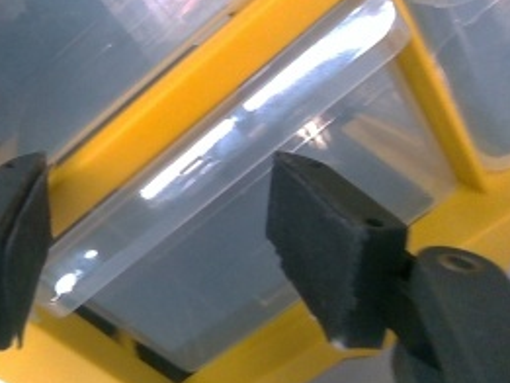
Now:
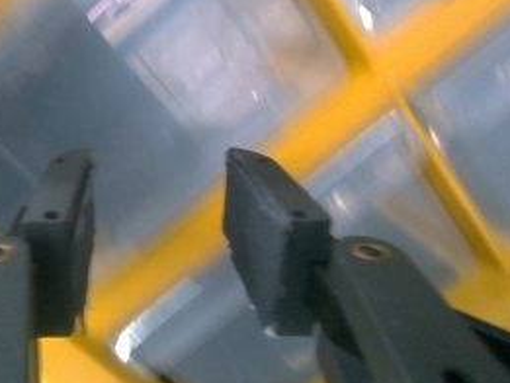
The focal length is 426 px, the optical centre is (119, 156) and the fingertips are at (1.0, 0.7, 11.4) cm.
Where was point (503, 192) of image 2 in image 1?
[497, 102]
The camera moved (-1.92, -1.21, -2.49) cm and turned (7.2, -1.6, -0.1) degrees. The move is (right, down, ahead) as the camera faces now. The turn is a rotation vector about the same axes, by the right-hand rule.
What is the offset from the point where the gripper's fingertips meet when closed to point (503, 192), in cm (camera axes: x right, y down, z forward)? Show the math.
In image 1: (497, 102)
Lens distortion: small
Corrected for the turn = (497, 102) rotated by (-7.2, 1.6, 0.1) degrees = (516, 156)
Disparity in y = 156 - 192 = -36 px
Pixels from centre = 156 - 156 = 0 px
Depth = (focal length * move down - pixels from centre * move ahead) / disparity = (426 * (-1.21) - 0 * (-2.49)) / (-36) = (-515.46 - 0) / (-36) = -515.46 / (-36) = 14.3 cm
Right of the camera = (x - centre x) * depth / focal length = (503 - 119) * 14.3 / 426 = 12.9 cm
Down from the camera = (y - centre y) * depth / focal length = (192 - 156) * 14.3 / 426 = 1.2 cm
From the fingertips = (right, down, depth) - fingertips = (12.9, 1.2, 14.3) - (1.0, 0.7, 11.4) = (11.9, 0.5, 2.9) cm
Between the fingers? no
